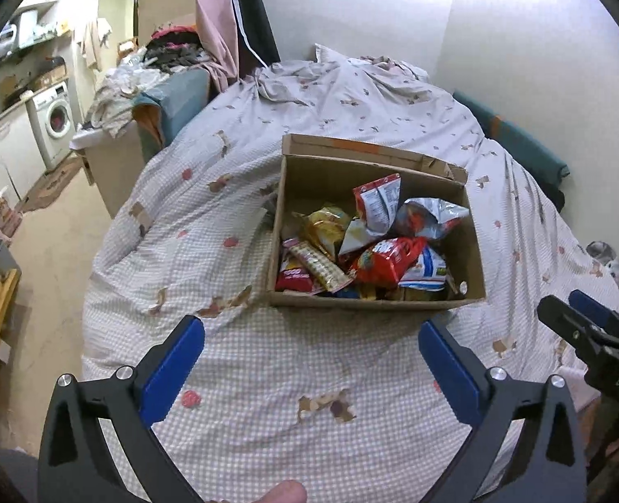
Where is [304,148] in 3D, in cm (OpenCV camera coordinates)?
(-1.0, -20.5, 47.5)

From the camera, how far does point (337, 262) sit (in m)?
0.322

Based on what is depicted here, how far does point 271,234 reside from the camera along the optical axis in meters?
0.407

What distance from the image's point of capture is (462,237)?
0.338 metres

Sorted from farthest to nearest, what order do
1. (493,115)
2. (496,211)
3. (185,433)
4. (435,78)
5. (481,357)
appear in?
(435,78) → (493,115) → (496,211) → (481,357) → (185,433)

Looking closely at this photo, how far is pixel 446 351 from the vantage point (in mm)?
80

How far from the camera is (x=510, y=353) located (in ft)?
0.924

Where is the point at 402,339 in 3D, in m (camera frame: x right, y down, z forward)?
(0.123, 0.117, 0.305)

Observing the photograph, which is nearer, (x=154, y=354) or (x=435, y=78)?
(x=154, y=354)

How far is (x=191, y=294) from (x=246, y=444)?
0.682 feet

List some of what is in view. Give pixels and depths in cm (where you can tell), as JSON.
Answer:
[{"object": "cardboard box", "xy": [377, 299]}, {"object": "yellow packet", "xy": [328, 225], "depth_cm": 33.1}, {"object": "red packet", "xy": [293, 279], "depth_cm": 30.3}, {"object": "long checkered biscuit pack", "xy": [319, 267], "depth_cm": 30.6}, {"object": "checked bedspread", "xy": [268, 393], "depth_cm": 24.5}]

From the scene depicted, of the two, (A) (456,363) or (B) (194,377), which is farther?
(B) (194,377)

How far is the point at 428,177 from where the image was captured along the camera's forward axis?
33.2 cm

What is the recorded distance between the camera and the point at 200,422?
21.0cm

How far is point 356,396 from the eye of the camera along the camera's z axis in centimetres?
25.5

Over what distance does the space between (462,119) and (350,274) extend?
110.0cm

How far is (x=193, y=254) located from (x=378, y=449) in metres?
0.365

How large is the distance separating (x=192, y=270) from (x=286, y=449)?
0.881ft
